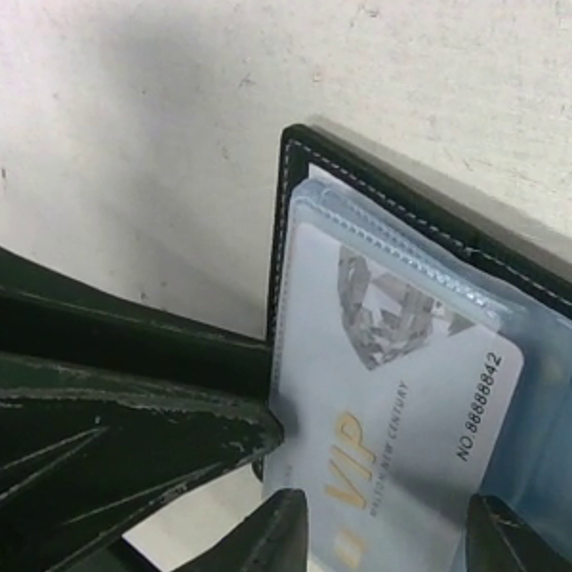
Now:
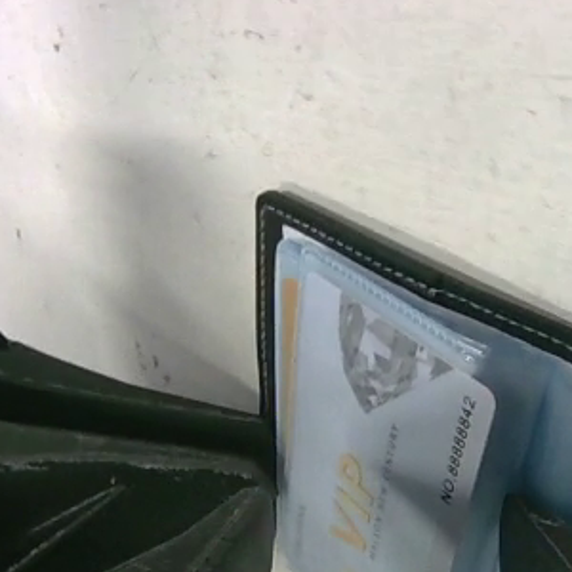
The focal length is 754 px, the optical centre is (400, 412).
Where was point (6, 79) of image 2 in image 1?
out of view
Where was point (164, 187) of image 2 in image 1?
[186, 119]
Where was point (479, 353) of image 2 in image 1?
moved
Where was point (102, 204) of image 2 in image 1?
[107, 139]
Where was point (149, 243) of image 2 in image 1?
[163, 182]
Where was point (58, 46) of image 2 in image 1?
out of view
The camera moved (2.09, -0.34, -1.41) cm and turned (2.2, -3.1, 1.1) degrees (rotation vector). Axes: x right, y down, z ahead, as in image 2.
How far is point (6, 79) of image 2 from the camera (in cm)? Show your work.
Same point in image 1: out of view, so can't triangulate
Depth by eye ~ 26.6 cm
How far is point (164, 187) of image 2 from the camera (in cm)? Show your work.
Same point in image 1: (186, 119)
Lens distortion: small
Corrected for the turn = (186, 119) rotated by (-2.2, 3.1, -1.1) degrees = (227, 159)
Parallax in x = 227 - 164 = 63 px
Pixels from centre = 227 - 400 = -173 px
Depth = (focal length * move right - pixels from centre * move ahead) / parallax = (754 * 2.09 - (-173) * (-1.41)) / 63 = (1575.86 - 243.93) / 63 = 1331.93 / 63 = 21.1 cm
